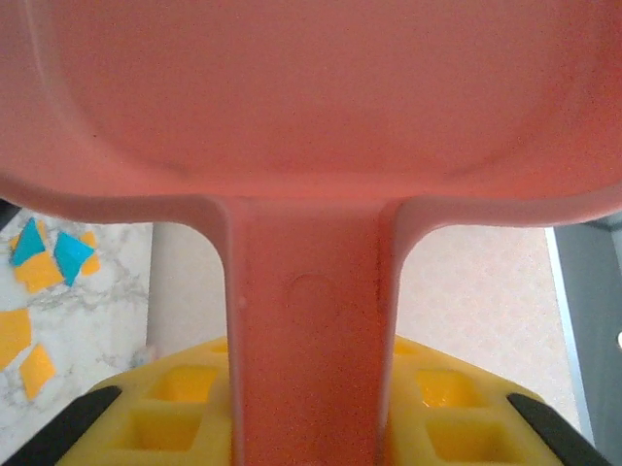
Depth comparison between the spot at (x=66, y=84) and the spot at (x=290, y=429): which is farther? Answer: the spot at (x=66, y=84)
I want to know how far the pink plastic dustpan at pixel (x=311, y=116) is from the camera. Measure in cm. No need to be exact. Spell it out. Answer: nine centimetres
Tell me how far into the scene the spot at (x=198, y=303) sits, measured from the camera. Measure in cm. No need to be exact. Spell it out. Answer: eighty-five centimetres
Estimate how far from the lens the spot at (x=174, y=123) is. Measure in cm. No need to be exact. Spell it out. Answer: nine centimetres
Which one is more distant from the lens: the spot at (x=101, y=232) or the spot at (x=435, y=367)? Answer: the spot at (x=101, y=232)
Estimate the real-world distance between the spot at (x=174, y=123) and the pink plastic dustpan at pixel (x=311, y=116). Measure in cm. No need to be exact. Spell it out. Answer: three centimetres
